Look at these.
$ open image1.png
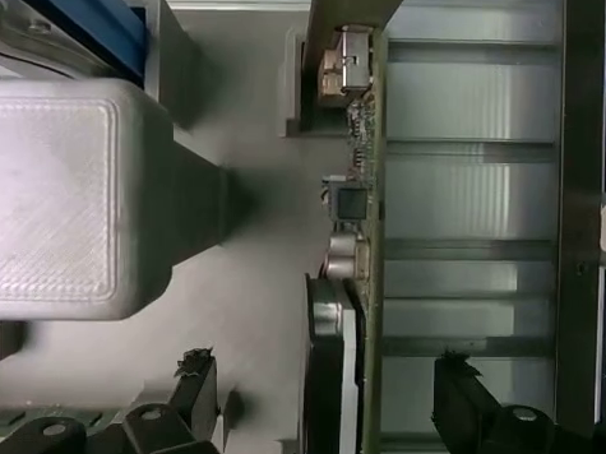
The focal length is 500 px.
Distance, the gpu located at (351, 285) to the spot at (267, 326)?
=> roughly 82 millimeters
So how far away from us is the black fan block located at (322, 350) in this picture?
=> roughly 124 millimeters
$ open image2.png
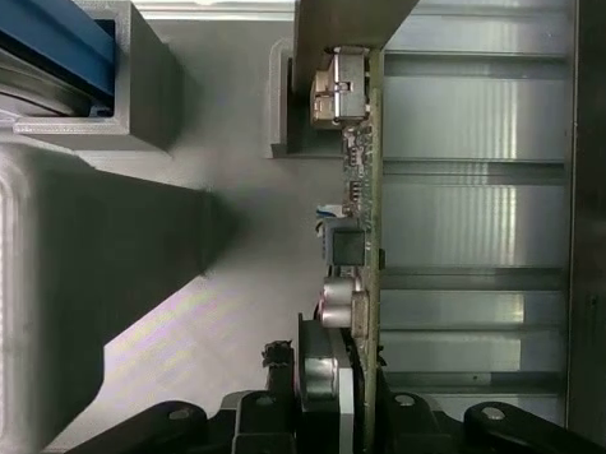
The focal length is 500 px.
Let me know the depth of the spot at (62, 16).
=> roughly 111 millimeters
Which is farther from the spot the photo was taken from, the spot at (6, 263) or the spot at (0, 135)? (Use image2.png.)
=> the spot at (0, 135)
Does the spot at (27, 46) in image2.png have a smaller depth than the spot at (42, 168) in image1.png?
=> no
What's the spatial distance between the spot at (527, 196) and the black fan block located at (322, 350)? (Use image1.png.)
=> roughly 126 millimeters
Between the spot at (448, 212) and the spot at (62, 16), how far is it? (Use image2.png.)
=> roughly 141 millimeters
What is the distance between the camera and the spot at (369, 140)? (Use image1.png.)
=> roughly 122 millimeters
